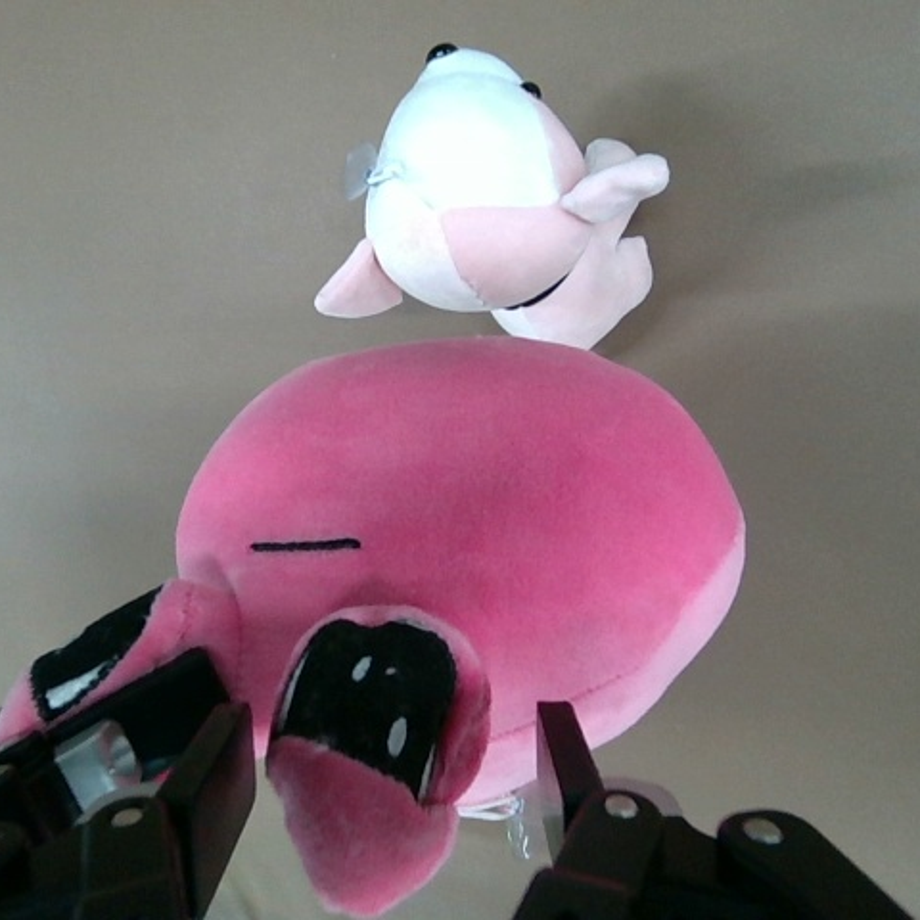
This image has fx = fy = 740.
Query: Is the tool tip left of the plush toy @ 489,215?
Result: Yes.
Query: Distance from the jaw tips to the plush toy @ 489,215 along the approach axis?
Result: 6 in or so.
